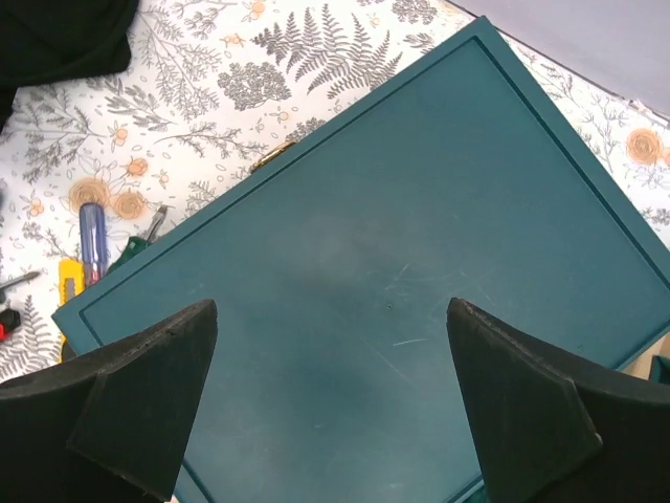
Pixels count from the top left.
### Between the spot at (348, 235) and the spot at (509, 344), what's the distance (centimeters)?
The direct distance between the spot at (348, 235) and the spot at (509, 344) works out to 16.1cm.

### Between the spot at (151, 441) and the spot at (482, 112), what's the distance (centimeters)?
The direct distance between the spot at (151, 441) and the spot at (482, 112) works out to 25.5cm.

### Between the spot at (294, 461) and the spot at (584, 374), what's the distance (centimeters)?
The direct distance between the spot at (294, 461) and the spot at (584, 374) works out to 20.0cm.

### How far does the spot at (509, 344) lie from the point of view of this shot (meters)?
The spot at (509, 344) appears at a camera distance of 0.099m.

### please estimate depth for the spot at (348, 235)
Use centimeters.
In this image, the depth of the spot at (348, 235) is roughly 25.2cm.

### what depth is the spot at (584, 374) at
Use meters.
The camera is separated from the spot at (584, 374) by 0.081m.

